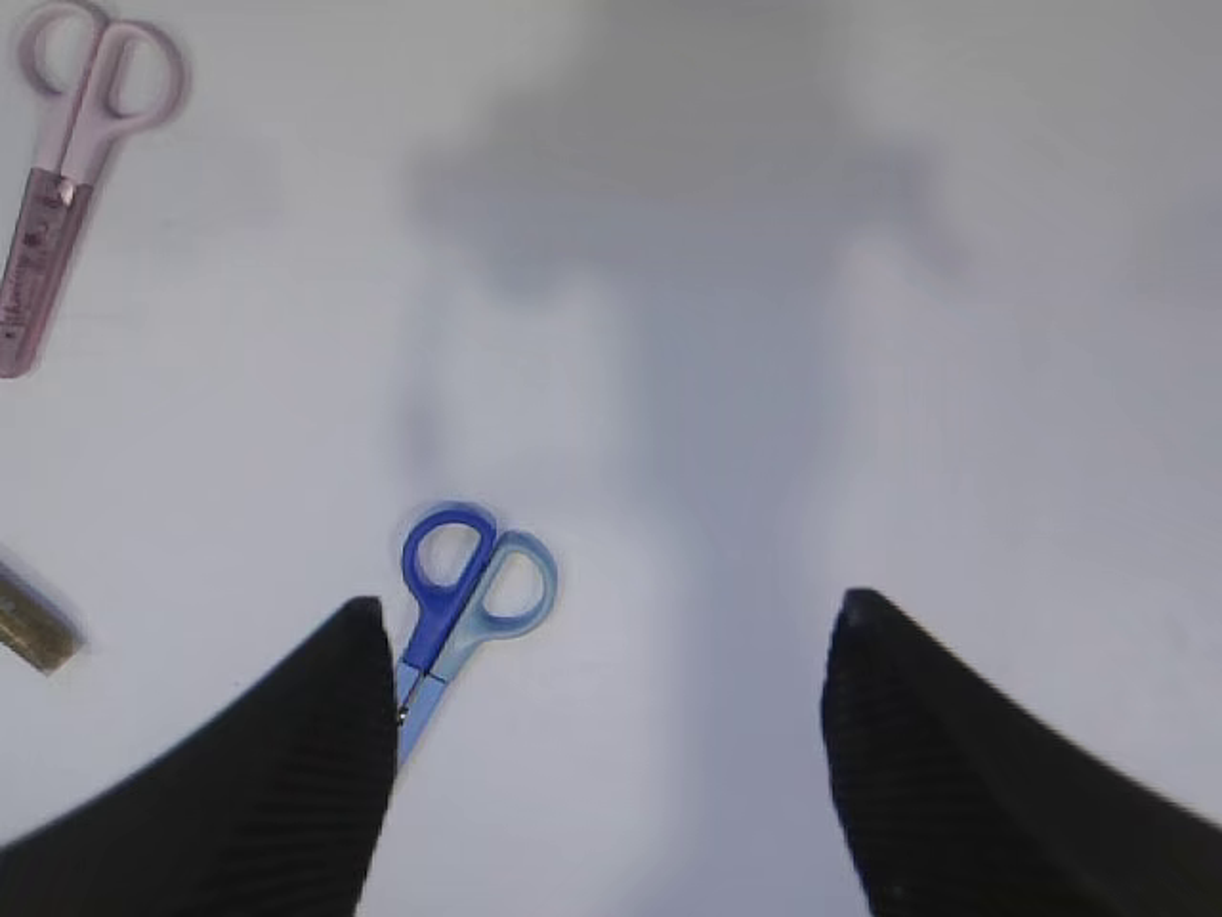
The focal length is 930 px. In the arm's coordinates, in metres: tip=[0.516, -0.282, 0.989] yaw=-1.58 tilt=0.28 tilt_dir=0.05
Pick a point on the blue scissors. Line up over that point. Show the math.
Blue scissors: pixel (459, 612)
Going straight down, the gripper lands at: (605, 413)
Offset right in the picture ≈ -0.049 m
Offset up in the picture ≈ -0.065 m
Picture right, in the arm's axes = (cos(yaw), sin(yaw)) = (cos(-1.58), sin(-1.58)) = (-0.009, -1.000)
Picture up, in the arm's axes = (-sin(yaw), cos(yaw)) = (1.000, -0.009)
Move = offset right · picture right + offset up · picture up = -0.049 · (-0.009, -1.000) + (-0.065) · (1.000, -0.009) = (-0.065, 0.050) m
Goal = tip + move = (0.516, -0.282) + (-0.065, 0.050) = (0.451, -0.232) m
Distance to move = √((-0.065)² + 0.050²) = 0.082 m
Lined up before moving (within 0.02 m)? 0.082 ≥ 0.02, so no
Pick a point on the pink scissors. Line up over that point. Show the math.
Pink scissors: pixel (67, 174)
Going straight down, the gripper lands at: (605, 413)
Offset right in the picture ≈ -0.174 m
Offset up in the picture ≈ 0.078 m
Picture right, in the arm's axes = (cos(yaw), sin(yaw)) = (cos(-1.58), sin(-1.58)) = (-0.009, -1.000)
Picture up, in the arm's axes = (-sin(yaw), cos(yaw)) = (1.000, -0.009)
Move = offset right · picture right + offset up · picture up = -0.174 · (-0.009, -1.000) + 0.078 · (1.000, -0.009) = (0.080, 0.173) m
Goal = tip + move = (0.516, -0.282) + (0.080, 0.173) = (0.596, -0.109) m
Distance to move = √(0.080² + 0.173²) = 0.191 m
Lined up before moving (within 0.02 m)? 0.191 ≥ 0.02, so no
